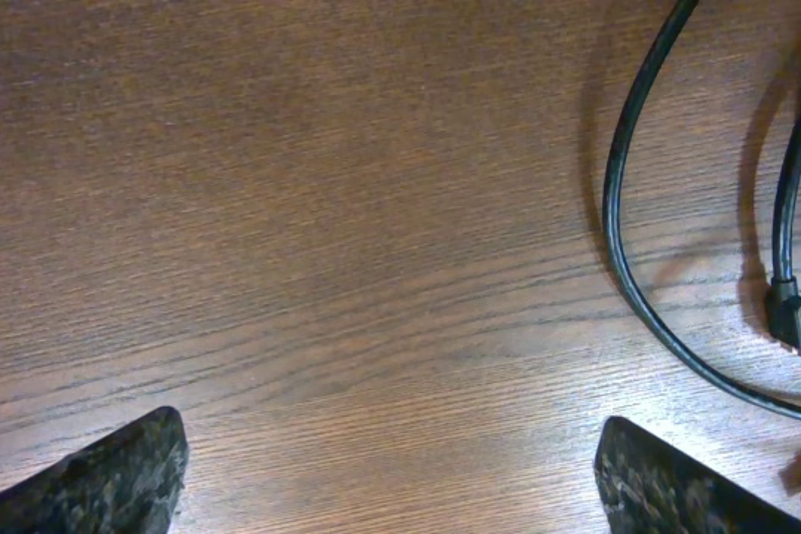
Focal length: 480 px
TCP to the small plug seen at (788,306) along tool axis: 3.5 inches
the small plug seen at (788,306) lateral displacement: right 6.0 inches
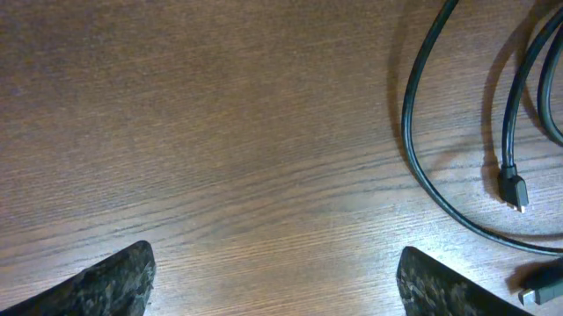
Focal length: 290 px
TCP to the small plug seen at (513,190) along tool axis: 3.5 inches
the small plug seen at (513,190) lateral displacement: right 6.0 inches
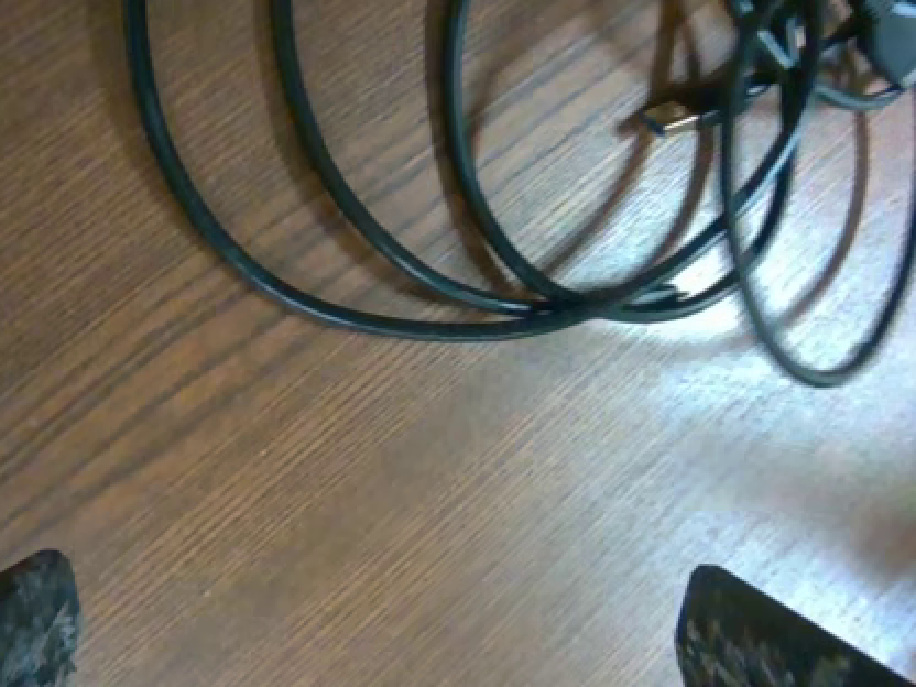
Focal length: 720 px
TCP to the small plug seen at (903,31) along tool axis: 7.4 inches
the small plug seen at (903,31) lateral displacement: right 6.7 inches
